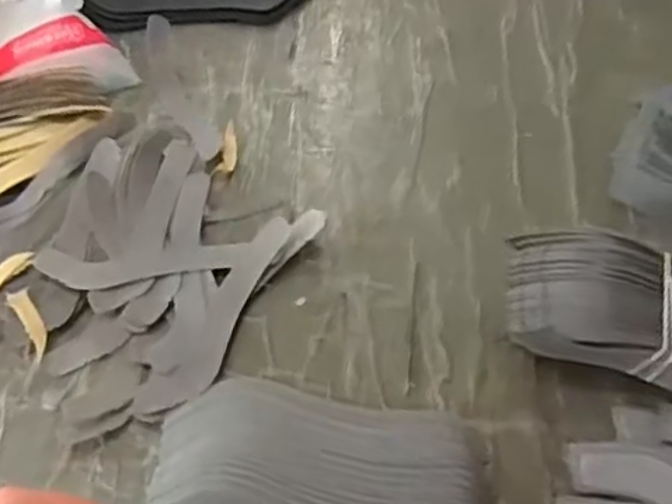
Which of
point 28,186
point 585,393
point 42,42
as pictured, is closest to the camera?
point 585,393

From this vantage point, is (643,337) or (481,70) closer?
(643,337)

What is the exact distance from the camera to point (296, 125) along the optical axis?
0.625 metres

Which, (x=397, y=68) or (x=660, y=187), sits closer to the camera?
(x=660, y=187)

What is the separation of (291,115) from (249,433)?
0.269 meters

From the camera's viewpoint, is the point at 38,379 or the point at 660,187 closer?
the point at 38,379

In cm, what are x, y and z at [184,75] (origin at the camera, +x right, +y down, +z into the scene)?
(-11.8, -13.7, 64.0)

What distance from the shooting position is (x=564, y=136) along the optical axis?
25.06 inches

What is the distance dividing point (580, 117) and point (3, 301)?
0.432 metres

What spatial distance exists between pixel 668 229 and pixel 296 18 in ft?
1.070

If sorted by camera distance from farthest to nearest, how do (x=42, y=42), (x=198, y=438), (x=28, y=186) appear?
(x=42, y=42) > (x=28, y=186) > (x=198, y=438)

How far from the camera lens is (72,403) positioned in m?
0.465

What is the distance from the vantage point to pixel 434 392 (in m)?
0.492

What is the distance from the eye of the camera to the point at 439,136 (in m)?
0.626

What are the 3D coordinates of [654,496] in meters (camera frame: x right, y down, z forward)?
(0.156, 0.122, 0.446)

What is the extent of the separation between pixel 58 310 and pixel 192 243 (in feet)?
0.315

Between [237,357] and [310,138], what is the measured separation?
0.635 feet

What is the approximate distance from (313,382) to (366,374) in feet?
0.104

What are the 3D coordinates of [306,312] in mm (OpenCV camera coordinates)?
(-19, 37, 521)

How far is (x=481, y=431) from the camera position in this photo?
0.475 meters

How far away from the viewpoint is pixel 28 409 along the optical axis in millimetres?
465

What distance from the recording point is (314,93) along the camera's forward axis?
64.5 cm

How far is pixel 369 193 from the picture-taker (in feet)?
1.941
